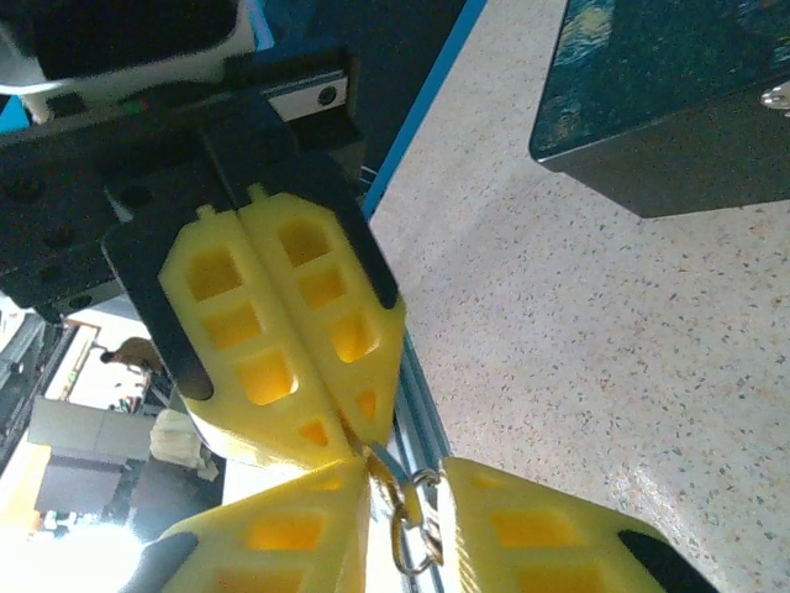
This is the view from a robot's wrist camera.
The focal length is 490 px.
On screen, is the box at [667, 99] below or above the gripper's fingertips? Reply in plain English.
In the picture, the box at [667, 99] is above the gripper's fingertips.
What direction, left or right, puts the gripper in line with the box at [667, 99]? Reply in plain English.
Aligning the TCP with the box at [667, 99] requires a shift to the right.
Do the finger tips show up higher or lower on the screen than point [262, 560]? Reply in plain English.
In the picture, the finger tips appear higher than point [262, 560].
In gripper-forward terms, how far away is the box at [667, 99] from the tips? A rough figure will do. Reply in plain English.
The box at [667, 99] lies ahead of the gripper tips, along the gripper axis, by 13 centimeters.
